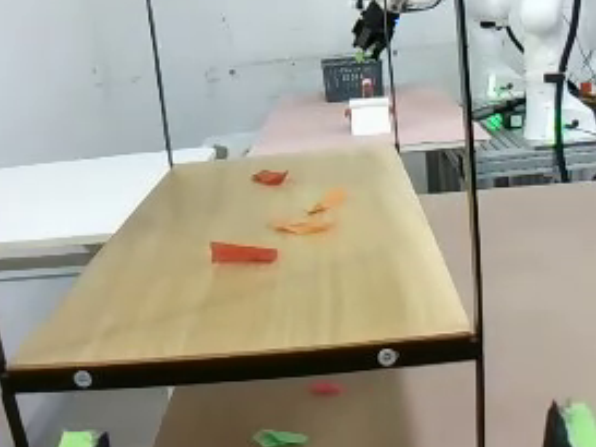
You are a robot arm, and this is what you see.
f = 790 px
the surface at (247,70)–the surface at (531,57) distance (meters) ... 1.8
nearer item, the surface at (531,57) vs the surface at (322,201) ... surface at (322,201)
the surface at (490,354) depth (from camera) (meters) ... 0.6
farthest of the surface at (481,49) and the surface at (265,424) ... surface at (481,49)
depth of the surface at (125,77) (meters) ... 3.6
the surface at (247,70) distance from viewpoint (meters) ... 3.6
